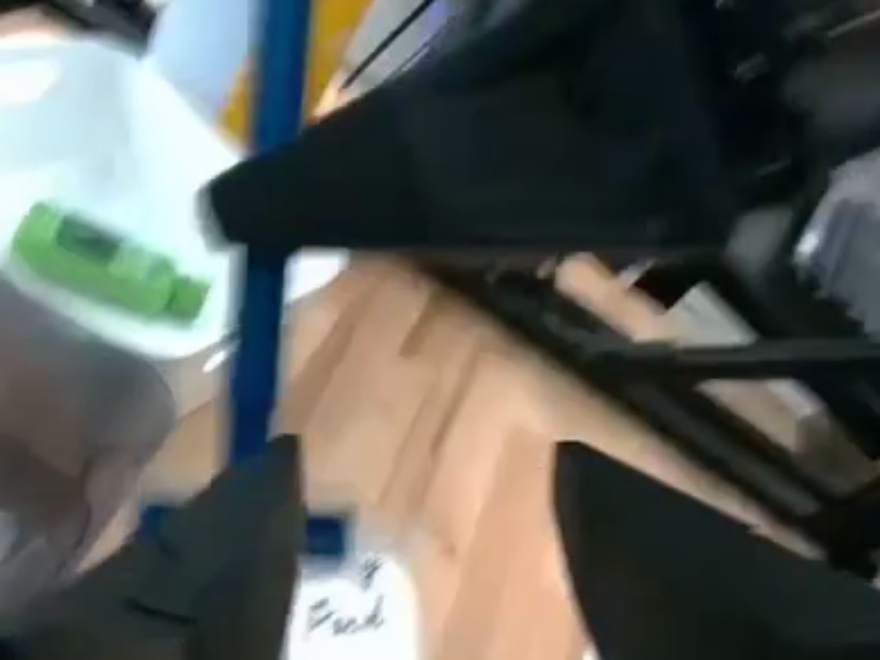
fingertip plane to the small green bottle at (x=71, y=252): 25.7 cm
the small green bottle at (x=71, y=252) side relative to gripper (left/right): Left
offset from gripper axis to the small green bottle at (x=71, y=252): 15.4 cm left; 2.7 cm down
